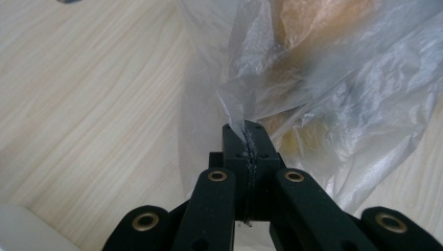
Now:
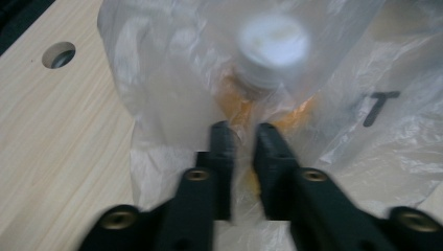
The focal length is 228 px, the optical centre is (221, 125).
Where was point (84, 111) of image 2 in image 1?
[93, 49]
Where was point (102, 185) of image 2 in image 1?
[104, 126]
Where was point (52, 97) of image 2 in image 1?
[61, 31]
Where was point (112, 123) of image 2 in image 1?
[122, 65]
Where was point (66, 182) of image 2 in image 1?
[64, 118]
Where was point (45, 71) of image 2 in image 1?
[57, 5]
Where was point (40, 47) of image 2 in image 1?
out of view
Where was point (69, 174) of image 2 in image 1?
[69, 110]
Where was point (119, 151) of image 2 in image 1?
[127, 93]
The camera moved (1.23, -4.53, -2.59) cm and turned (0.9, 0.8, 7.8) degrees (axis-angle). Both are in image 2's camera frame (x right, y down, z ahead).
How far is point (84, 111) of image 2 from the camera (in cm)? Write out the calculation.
In image 1: (93, 49)
Lens distortion: small
With the camera's turn undone = (93, 49) rotated by (-0.9, -0.8, -7.8) degrees = (80, 71)
Disparity in y = 71 - 111 = -40 px
Pixels from centre = 71 - 125 = -54 px
Depth = (focal length * move down - pixels from centre * move ahead) / disparity = (228 * (-4.53) - (-54) * (-2.59)) / (-40) = (-1032.84 - 139.86) / (-40) = -1172.7 / (-40) = 29.3 cm
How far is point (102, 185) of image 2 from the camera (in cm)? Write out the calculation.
In image 1: (104, 126)
Lens distortion: small
With the camera's turn undone = (104, 126) rotated by (-0.9, -0.8, -7.8) degrees = (101, 146)
Disparity in y = 146 - 185 = -39 px
Pixels from centre = 146 - 125 = 21 px
Depth = (focal length * move down - pixels from centre * move ahead) / disparity = (228 * (-4.53) - 21 * (-2.59)) / (-39) = (-1032.84 - (-54.39)) / (-39) = -978.45 / (-39) = 25.1 cm
